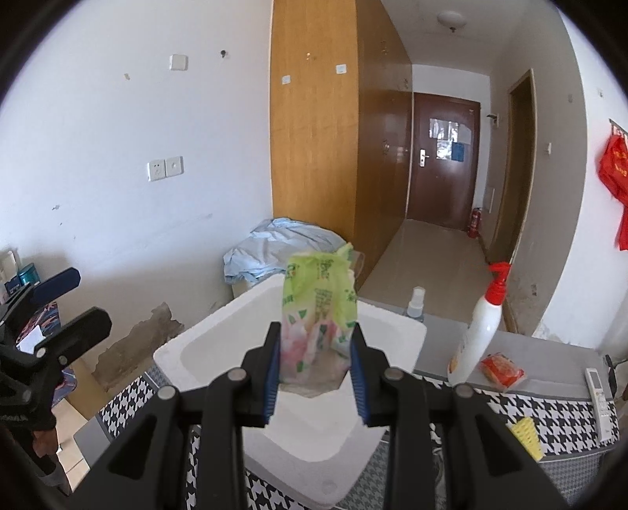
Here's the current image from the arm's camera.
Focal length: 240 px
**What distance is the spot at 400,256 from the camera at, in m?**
2.40 m

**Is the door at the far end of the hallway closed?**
Yes, the door at the far end of the hallway is closed.

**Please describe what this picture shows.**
A black gripper holds a green and pink plastic packet over a white tray on a table, with bottles and other small items nearby and a hallway leading to a door in the background.

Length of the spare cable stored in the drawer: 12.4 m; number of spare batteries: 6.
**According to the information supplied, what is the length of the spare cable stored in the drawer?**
The spare cable stored in the drawer is 12.4 m long.

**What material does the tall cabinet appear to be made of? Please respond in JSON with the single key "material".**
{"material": "wood"}

